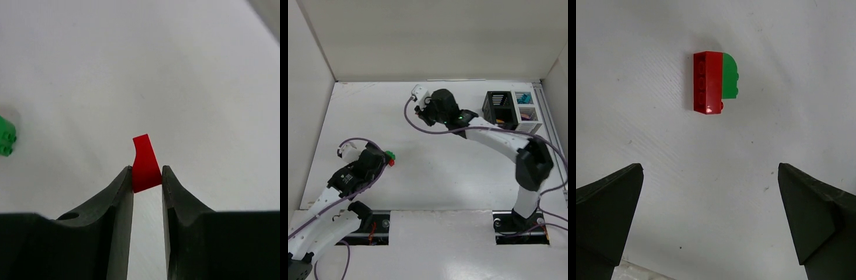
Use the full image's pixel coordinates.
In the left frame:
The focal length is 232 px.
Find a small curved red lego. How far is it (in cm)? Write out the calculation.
Position in the image: (145, 161)
Endpoints: (134, 137), (149, 188)
Span in the image = √((149 - 134)² + (188 - 137)²) = 53 px
True span ≈ 3.4 cm
Depth = focal length · true span / span in the image = 232 · 3.4 / 53 = 14.9 cm
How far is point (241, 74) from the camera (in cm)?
37.5
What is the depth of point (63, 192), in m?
0.29
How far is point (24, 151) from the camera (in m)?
0.29
